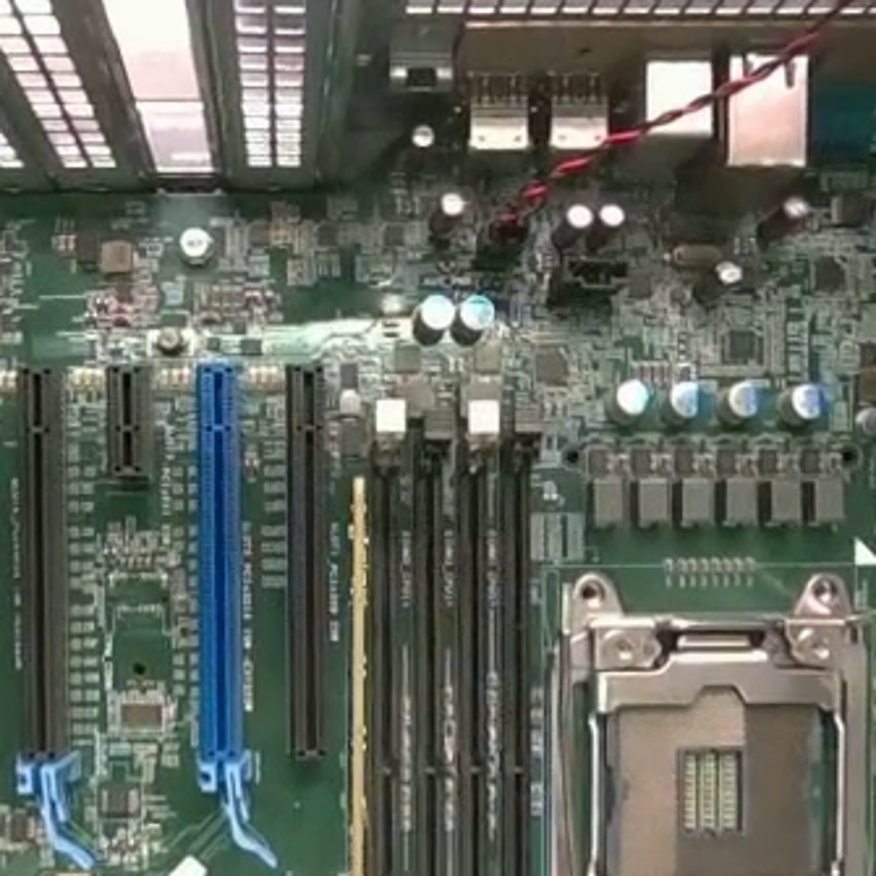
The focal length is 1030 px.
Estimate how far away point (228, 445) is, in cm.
23.4
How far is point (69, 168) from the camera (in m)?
0.229
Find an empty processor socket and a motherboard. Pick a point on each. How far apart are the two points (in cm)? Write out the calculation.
Empty processor socket: at (704, 777), depth ≈ 24.5 cm
Motherboard: at (124, 657), depth ≈ 24.5 cm
Difference across the image ≈ 14.1 cm
Depth difference = 24.5 - 24.5 = 0.0 cm
Straight-line distance = sqrt(difference across the image^2 + depth difference^2) = sqrt(14.1^2 + 0.0^2) = 14.1 cm
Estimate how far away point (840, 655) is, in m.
0.243
